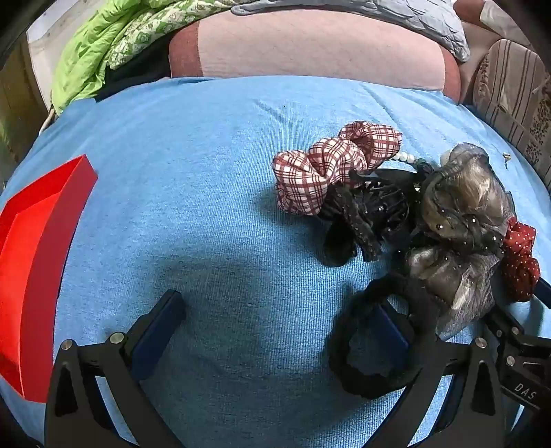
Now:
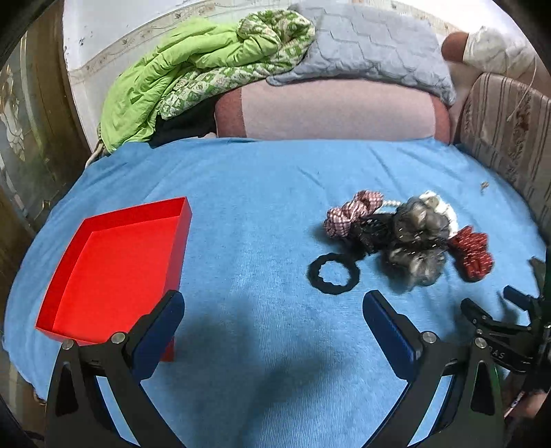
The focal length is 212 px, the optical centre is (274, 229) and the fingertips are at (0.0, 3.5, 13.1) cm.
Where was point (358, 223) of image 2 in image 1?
[347, 187]
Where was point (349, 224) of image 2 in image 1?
[324, 189]
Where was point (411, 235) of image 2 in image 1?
[457, 226]
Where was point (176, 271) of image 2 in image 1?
[55, 268]
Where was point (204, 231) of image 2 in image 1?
[101, 201]
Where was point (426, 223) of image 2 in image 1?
[487, 203]
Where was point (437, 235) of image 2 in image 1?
[495, 229]
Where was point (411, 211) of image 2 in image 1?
[464, 174]
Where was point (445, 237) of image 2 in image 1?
[502, 234]
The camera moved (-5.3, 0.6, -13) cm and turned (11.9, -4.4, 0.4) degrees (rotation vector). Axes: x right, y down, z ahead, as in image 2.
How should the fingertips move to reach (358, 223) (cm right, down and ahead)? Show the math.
In image 1: (347, 187)
Lens distortion: small
With the camera's turn undone = (347, 187) rotated by (-11.9, 4.4, -0.4) degrees = (364, 230)
Parallax in y = 230 - 223 = 7 px, too small to triangulate
Depth ≈ 23.2 cm
Right of the camera ≈ 9.8 cm
Down from the camera ≈ -0.7 cm
From the fingertips = (right, down, depth) - fingertips = (9.8, -0.7, 23.2) - (0.0, 3.5, 13.1) = (9.8, -4.2, 10.1) cm
Is that point where the fingertips would close? no
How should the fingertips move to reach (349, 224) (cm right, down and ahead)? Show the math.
In image 1: (324, 189)
Lens distortion: small
With the camera's turn undone = (324, 189) rotated by (-11.9, 4.4, -0.4) degrees = (340, 233)
Parallax in x = 340 - 349 = -9 px, too small to triangulate
Depth ≈ 23.0 cm
Right of the camera ≈ 8.6 cm
Down from the camera ≈ -0.6 cm
From the fingertips = (right, down, depth) - fingertips = (8.6, -0.6, 23.0) - (0.0, 3.5, 13.1) = (8.6, -4.1, 9.9) cm
Is that point where the fingertips would close? no
